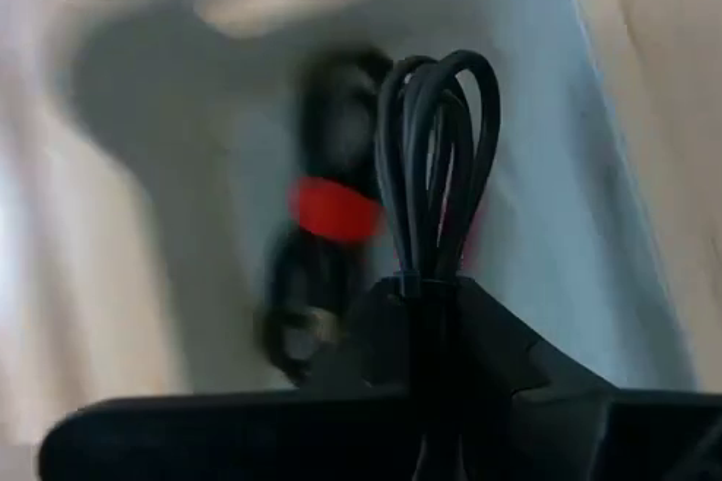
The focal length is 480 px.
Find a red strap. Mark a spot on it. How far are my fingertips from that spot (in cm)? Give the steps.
Where the fingertips would meet: pixel (440, 304), depth ≈ 11.0 cm
Red strap: pixel (339, 215), depth ≈ 18.4 cm
Ahead = object depth - fingertip depth = 18.4 - 11.0 = 7.4 cm
Right of the fingertips ≈ -3.2 cm
Down from the fingertips ≈ -2.1 cm
Distance = √(ahead² + right² + down²) = √(7.4² + (-3.2)² + (-2.1)²) = 8.3 cm
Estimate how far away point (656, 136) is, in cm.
18.5
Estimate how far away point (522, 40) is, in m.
0.19
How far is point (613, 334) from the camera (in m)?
0.18
